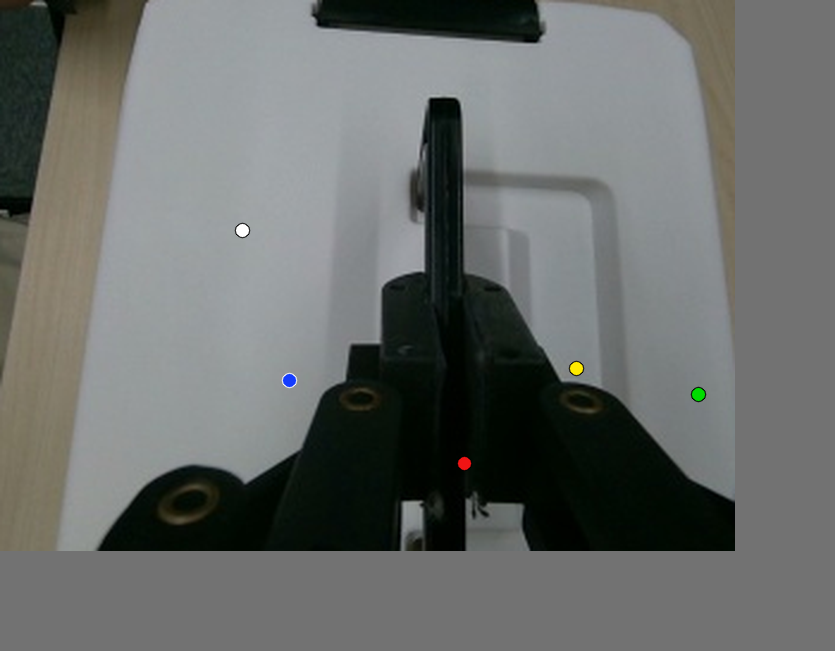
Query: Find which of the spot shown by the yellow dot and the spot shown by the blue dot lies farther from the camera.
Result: The spot shown by the yellow dot lies farther out.
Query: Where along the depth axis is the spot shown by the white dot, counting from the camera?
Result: Approximately 13.8 centimeters.
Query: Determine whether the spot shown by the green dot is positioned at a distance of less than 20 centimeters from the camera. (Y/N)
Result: Y
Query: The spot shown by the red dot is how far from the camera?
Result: Looks like 8.1 centimeters.
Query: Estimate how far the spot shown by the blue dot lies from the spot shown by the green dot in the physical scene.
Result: Best guess: 11.8 centimeters.
